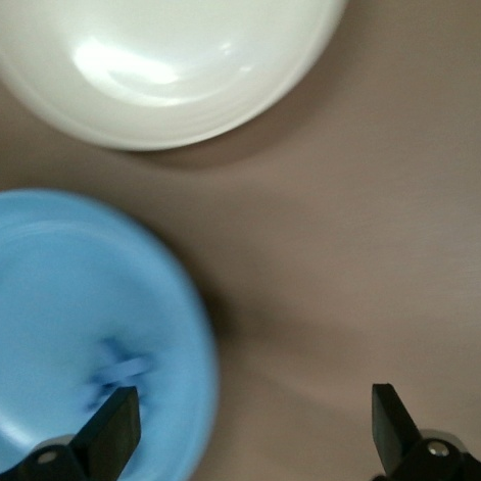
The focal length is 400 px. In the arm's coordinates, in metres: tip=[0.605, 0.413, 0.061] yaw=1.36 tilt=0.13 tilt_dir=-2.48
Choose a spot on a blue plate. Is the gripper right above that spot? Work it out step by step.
Blue plate: pixel (46, 337)
Where the gripper would land: (274, 344)
Offset right in the picture ~ -0.144 m
Offset up in the picture ~ 0.002 m
Picture right, in the arm's axes = (cos(yaw), sin(yaw)) = (cos(1.36), sin(1.36)) = (0.209, 0.978)
Picture up, in the arm's axes = (-sin(yaw), cos(yaw)) = (-0.978, 0.209)
Move = offset right * picture right + offset up * picture up = -0.144 * (0.209, 0.978) + 0.002 * (-0.978, 0.209) = (-0.032, -0.140) m
Goal = tip + move = (0.605, 0.413) + (-0.032, -0.140) = (0.573, 0.273) m
Length of the move = sqrt((-0.032)**2 + (-0.140)**2) = 0.144 m
Lined up (within 0.02 m)? 0.144 >= 0.02, so no
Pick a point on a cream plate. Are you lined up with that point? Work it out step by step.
Cream plate: pixel (157, 61)
Where the gripper would land: (274, 344)
Offset right in the picture ~ -0.068 m
Offset up in the picture ~ 0.170 m
Picture right, in the arm's axes = (cos(yaw), sin(yaw)) = (cos(1.36), sin(1.36)) = (0.209, 0.978)
Picture up, in the arm's axes = (-sin(yaw), cos(yaw)) = (-0.978, 0.209)
Move = offset right * picture right + offset up * picture up = -0.068 * (0.209, 0.978) + 0.170 * (-0.978, 0.209) = (-0.180, -0.031) m
Goal = tip + move = (0.605, 0.413) + (-0.180, -0.031) = (0.425, 0.382) m
Length of the move = sqrt((-0.180)**2 + (-0.031)**2) = 0.183 m
Lined up (within 0.02 m)? 0.183 >= 0.02, so no
